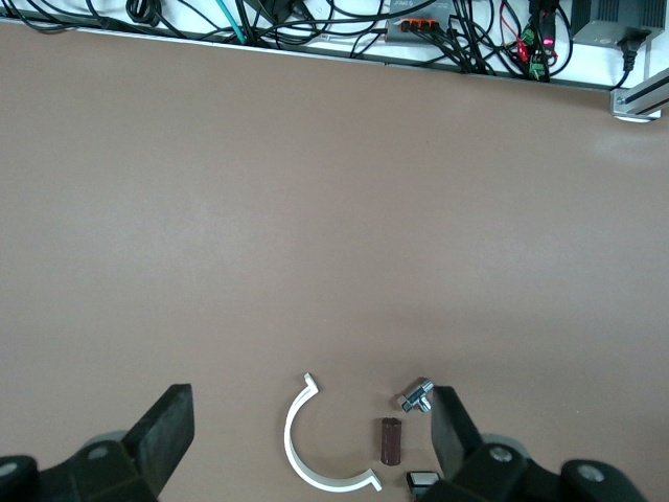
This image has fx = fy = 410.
how far apart the surface at [216, 260] and the surface at [626, 90]
Give it in inches.
Answer: Measured point to point, the surface at [216, 260] and the surface at [626, 90] are 28in apart.
How far away from the viewer does the surface at [162, 98] sit? Give it in inches.
Answer: From the viewpoint of this photo, the surface at [162, 98] is 24in away.
Depth estimate for the surface at [391, 196], please. Give it in inches.
Answer: In camera coordinates, the surface at [391, 196] has a depth of 25in.
